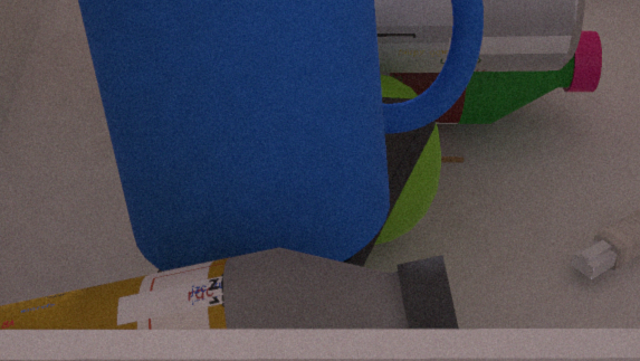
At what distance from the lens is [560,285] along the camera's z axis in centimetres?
46.5

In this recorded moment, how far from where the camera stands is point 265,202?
32.8 cm

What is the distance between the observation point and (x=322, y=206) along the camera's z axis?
0.34 m

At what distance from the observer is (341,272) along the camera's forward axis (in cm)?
30.3

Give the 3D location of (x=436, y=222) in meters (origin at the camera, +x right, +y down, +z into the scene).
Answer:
(0.052, 0.019, 0.496)

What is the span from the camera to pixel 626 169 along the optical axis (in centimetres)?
53.3

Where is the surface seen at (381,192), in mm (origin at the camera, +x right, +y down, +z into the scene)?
(20, 4, 360)

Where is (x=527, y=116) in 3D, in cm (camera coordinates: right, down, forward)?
(10.6, -3.2, 56.8)

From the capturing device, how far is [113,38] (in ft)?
1.02

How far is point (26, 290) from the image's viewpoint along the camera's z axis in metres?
0.45

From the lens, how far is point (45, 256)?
471mm

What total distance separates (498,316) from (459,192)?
83 mm

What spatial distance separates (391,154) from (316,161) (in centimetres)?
7.7

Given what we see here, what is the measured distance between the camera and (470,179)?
523 millimetres

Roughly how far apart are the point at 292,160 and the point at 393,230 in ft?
0.45
